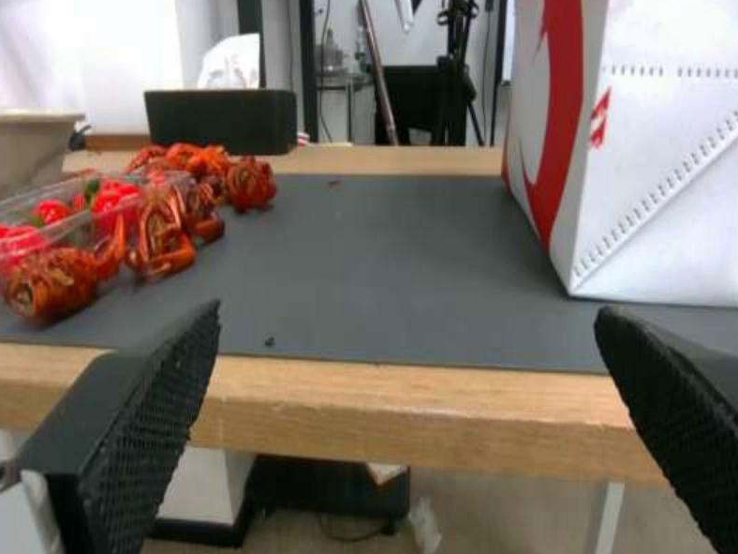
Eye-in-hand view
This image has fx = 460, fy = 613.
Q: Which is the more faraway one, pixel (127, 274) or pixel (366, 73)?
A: pixel (366, 73)
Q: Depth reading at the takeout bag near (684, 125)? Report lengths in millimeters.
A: approximately 236 millimetres
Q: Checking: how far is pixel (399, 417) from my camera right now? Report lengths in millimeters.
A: approximately 189 millimetres
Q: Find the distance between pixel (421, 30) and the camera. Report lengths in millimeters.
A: approximately 2578 millimetres
